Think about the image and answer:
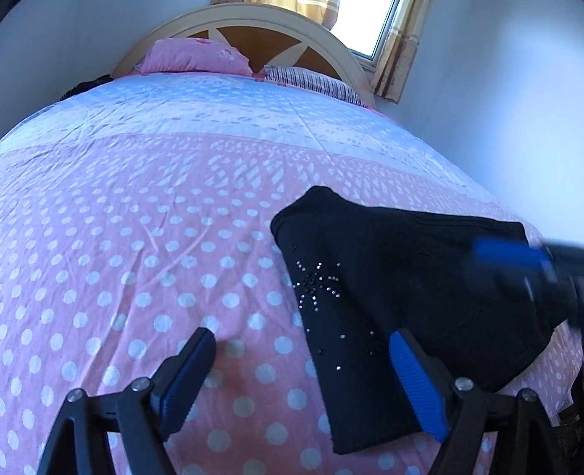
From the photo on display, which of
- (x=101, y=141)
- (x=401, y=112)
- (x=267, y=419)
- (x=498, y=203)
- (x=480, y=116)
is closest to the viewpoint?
(x=267, y=419)

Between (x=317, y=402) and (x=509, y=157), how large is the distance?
186.5cm

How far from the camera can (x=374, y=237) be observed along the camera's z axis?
6.00 inches

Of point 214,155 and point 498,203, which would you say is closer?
point 214,155

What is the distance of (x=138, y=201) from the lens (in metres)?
0.188

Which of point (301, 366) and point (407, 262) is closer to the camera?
point (301, 366)

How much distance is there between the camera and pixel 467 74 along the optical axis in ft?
4.632

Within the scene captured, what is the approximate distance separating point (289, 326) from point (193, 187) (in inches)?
6.21

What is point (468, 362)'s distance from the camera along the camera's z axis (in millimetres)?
106

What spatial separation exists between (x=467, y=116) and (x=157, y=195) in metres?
2.154

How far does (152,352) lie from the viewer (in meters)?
0.103

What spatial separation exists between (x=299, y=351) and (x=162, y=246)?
4.36 inches

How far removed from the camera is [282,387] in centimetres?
10.7

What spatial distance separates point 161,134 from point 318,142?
0.258 metres

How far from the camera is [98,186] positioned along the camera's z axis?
192 mm

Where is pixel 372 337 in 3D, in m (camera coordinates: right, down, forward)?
(0.038, 0.047, 0.111)

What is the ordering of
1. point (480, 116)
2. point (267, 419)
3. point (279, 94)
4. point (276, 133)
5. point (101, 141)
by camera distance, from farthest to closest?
point (480, 116)
point (279, 94)
point (276, 133)
point (101, 141)
point (267, 419)

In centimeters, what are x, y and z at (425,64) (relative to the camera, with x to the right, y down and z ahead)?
(106.9, -146.9, 156.2)

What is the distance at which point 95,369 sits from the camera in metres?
0.084

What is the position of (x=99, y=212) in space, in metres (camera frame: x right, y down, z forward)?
(-0.156, -0.025, 0.166)

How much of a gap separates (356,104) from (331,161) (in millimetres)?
1283

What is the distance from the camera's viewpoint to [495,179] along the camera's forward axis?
1292 millimetres

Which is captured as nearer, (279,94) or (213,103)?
(213,103)
